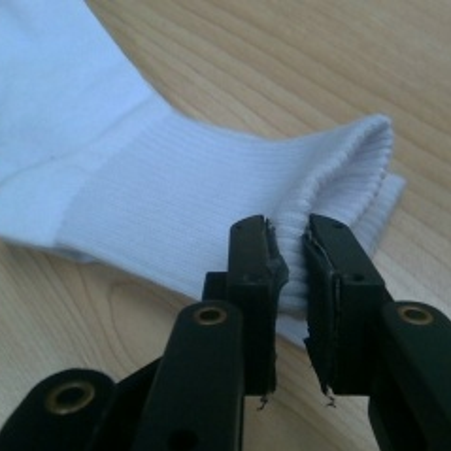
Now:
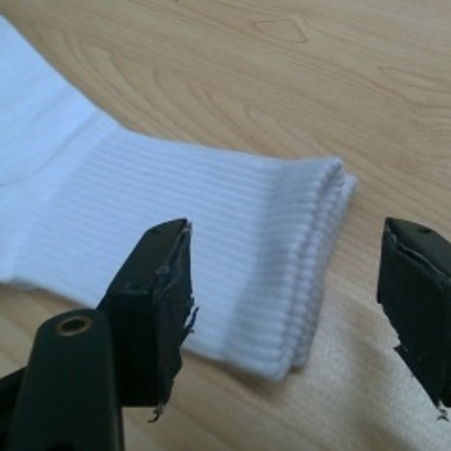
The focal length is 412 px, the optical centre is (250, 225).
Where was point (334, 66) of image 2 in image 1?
out of view
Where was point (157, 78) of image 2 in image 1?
out of view
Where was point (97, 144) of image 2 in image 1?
moved
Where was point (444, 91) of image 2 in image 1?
out of view
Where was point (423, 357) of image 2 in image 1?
on the gripper
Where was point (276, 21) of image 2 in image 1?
out of view
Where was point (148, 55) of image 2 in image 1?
out of view
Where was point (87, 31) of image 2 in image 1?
out of view
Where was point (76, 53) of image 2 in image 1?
out of view
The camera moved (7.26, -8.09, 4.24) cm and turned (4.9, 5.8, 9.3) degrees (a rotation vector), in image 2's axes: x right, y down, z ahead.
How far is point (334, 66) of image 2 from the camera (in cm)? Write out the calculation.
In image 1: out of view, so can't triangulate
Depth by eye ≈ 18.8 cm
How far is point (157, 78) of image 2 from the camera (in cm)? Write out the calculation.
In image 1: out of view, so can't triangulate
Depth by eye ≈ 19.7 cm
